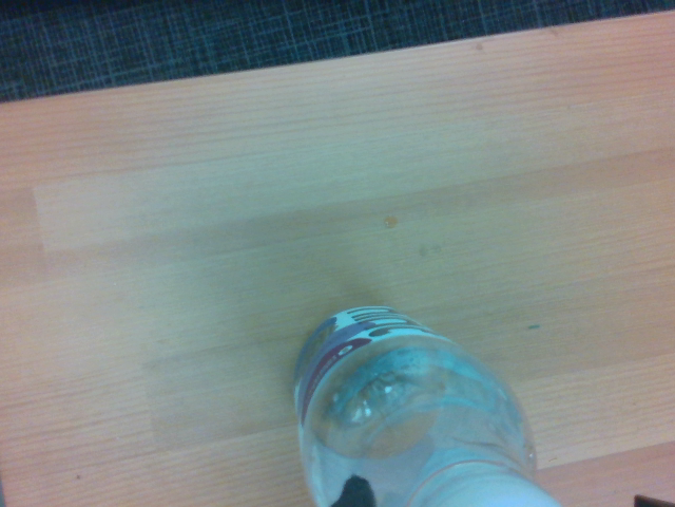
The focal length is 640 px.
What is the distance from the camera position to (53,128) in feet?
0.914

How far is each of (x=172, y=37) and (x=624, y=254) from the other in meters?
0.768

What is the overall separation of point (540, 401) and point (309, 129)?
16.9 centimetres

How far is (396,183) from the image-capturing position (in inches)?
11.70

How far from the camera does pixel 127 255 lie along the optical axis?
0.284 metres

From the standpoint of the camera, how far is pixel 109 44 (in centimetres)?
90.1

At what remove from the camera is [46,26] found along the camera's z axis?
35.02 inches

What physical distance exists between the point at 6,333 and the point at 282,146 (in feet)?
0.473

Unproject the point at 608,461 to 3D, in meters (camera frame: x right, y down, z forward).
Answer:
(0.130, 0.103, 0.311)

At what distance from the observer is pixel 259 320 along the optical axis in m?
0.290

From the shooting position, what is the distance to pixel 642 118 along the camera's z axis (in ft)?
1.023

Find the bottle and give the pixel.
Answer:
(411, 424)

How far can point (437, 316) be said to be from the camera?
0.300 metres

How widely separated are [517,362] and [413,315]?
0.055 metres

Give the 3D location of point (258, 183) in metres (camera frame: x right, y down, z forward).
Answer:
(-0.036, -0.029, 0.289)
